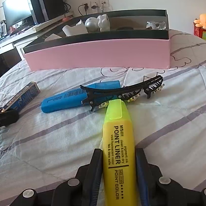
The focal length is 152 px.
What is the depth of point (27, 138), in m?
0.151
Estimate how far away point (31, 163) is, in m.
0.127
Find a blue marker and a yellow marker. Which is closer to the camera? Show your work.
Blue marker: pixel (69, 101), depth ≈ 16.9 cm
Yellow marker: pixel (119, 144), depth ≈ 11.4 cm
Compare the depths: 11.4 < 16.9
Answer: yellow marker
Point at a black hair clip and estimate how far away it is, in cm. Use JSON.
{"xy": [120, 92], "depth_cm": 15.9}
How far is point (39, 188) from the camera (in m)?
0.108
